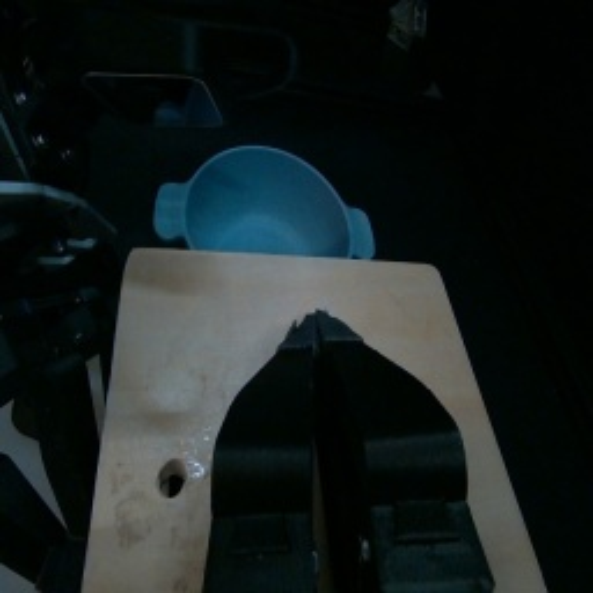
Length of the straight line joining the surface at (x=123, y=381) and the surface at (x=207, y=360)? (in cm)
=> 3 cm.
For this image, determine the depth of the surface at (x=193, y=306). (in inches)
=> 6 in.
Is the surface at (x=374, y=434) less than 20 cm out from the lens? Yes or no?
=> Yes.
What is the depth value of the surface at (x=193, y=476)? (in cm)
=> 12 cm.
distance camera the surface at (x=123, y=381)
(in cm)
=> 13 cm.
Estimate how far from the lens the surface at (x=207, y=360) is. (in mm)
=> 144 mm.
